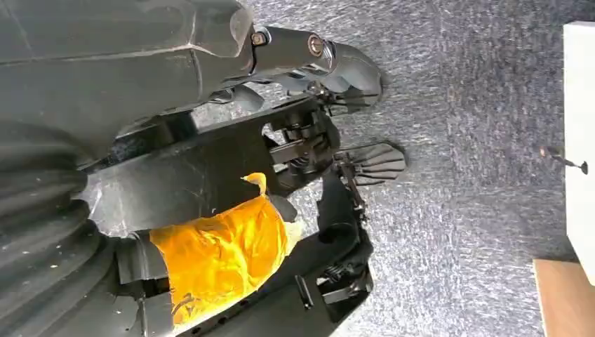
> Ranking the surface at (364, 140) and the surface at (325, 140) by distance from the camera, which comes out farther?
the surface at (364, 140)
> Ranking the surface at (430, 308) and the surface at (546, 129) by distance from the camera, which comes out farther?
the surface at (430, 308)
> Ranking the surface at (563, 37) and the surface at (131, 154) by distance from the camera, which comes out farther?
the surface at (563, 37)
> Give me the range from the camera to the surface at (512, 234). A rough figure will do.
about 27 inches
